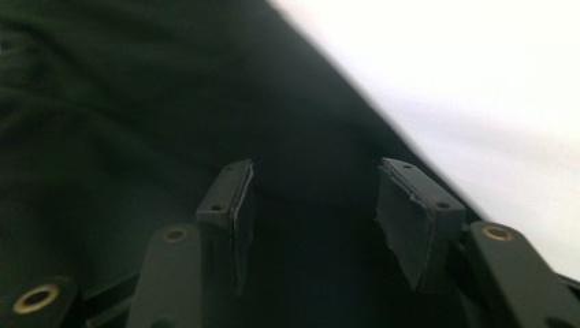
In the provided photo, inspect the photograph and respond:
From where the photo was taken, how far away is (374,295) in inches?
3.92

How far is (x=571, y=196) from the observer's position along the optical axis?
5.44 inches

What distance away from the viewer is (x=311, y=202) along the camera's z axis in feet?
0.455

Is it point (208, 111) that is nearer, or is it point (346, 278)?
point (346, 278)

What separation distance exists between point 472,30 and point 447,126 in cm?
8.0

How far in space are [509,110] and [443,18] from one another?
81 mm

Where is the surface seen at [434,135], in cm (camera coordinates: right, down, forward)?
(7.9, -1.5, 16.1)

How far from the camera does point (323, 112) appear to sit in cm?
17.3

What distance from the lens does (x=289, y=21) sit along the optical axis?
21.8cm

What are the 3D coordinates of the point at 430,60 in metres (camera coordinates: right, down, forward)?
(0.088, -0.064, 0.184)

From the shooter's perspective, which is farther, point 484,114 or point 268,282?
point 484,114

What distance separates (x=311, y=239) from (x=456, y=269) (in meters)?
0.062

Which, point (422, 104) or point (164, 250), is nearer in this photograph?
point (164, 250)

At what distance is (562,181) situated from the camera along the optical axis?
142 millimetres

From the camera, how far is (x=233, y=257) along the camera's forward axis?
0.242ft

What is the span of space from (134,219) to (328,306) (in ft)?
0.336

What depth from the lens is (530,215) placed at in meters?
0.136
